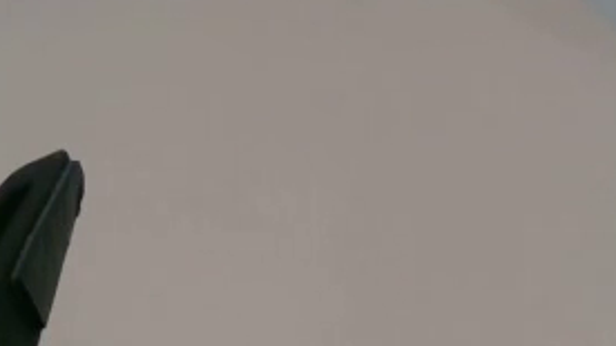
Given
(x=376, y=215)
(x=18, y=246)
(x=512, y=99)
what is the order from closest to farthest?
(x=18, y=246)
(x=376, y=215)
(x=512, y=99)

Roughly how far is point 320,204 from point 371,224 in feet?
0.12

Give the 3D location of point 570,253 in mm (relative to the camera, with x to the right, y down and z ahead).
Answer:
(156, 48, 434)

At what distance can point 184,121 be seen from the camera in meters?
0.51

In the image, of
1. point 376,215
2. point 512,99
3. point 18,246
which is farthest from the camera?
point 512,99

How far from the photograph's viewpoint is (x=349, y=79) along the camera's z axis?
1.858ft

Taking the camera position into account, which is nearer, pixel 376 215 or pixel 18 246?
pixel 18 246

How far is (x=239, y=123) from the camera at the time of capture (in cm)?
51.5

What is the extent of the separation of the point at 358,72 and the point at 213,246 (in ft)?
0.70

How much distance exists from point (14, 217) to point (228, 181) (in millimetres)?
364

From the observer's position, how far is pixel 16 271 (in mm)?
96

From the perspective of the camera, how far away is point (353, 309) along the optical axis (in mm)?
395

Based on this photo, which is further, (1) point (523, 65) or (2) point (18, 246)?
(1) point (523, 65)

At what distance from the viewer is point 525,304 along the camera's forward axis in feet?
1.32

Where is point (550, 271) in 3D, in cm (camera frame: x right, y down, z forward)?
(14.0, 5.7, 42.2)

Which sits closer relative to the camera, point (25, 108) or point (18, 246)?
point (18, 246)

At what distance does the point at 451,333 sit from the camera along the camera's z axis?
38.5 cm

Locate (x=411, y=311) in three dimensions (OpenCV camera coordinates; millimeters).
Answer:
(56, 75, 396)

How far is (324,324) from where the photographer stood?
0.39 metres

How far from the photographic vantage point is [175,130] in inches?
19.97

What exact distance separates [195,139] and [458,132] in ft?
0.61

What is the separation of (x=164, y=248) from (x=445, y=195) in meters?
0.18

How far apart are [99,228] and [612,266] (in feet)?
0.99
